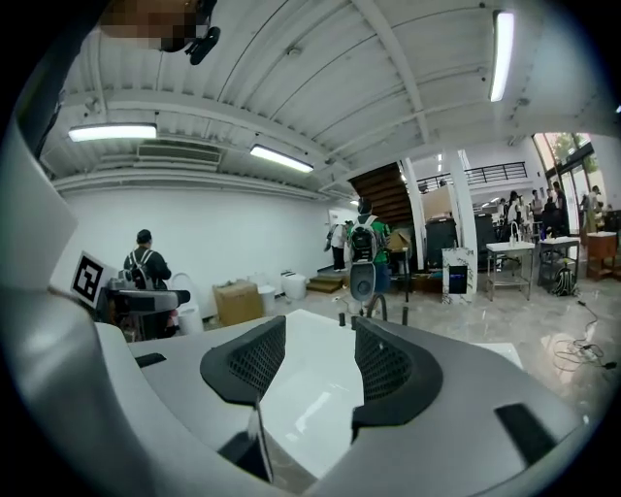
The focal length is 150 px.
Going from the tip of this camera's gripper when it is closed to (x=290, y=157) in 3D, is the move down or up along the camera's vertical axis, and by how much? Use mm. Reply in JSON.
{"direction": "up", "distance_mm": 1495}

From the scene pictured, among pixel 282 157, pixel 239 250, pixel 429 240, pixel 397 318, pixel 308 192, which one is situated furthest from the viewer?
pixel 308 192

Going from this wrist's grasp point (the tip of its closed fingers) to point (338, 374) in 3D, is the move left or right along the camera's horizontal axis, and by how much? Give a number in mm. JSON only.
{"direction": "right", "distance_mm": 107}

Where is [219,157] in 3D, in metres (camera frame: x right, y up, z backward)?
(-1.513, 1.412, -1.845)

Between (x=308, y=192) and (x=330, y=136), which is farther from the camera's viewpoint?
(x=308, y=192)

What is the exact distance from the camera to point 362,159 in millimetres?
2853

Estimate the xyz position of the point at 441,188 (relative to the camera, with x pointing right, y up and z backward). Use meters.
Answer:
(3.218, 1.519, -2.951)

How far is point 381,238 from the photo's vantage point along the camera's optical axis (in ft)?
5.208

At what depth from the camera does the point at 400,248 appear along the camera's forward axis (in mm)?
2558

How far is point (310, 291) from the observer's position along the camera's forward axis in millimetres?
3558

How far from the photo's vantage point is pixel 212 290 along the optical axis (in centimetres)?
234.3

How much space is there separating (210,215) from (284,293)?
239.1 centimetres

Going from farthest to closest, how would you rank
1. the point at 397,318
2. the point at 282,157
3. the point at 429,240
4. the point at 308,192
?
the point at 308,192 → the point at 429,240 → the point at 282,157 → the point at 397,318

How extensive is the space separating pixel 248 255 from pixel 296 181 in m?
2.271

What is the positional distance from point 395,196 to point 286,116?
3.374 meters

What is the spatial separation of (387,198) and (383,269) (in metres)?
2.998

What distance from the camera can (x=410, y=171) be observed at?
8.987 feet

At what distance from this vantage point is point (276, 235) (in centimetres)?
351.0

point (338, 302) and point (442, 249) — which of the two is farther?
point (338, 302)

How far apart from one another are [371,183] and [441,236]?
7.121ft

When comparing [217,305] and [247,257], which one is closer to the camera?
[217,305]

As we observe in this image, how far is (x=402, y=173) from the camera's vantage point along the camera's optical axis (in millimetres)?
3058

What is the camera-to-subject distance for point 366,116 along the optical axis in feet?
5.512

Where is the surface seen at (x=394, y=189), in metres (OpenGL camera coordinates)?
(2.071, 1.533, -3.469)

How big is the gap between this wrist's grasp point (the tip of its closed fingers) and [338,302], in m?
2.820

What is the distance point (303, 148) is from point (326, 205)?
10.065 ft

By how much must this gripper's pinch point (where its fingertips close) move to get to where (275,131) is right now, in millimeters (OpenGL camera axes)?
(-545, 1616, -1525)
